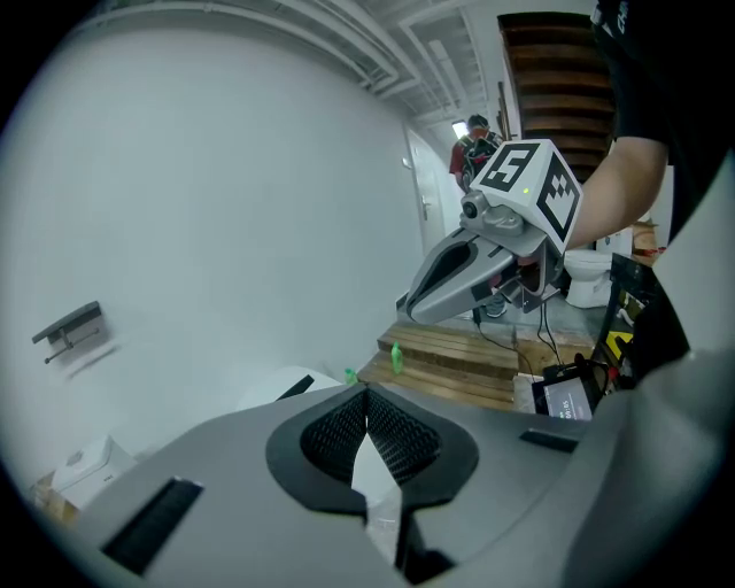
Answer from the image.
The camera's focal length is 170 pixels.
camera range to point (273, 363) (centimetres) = 77.3
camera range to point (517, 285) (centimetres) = 13.2
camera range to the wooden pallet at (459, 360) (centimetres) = 105.8
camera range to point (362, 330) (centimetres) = 129.6
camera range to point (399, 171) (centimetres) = 162.2
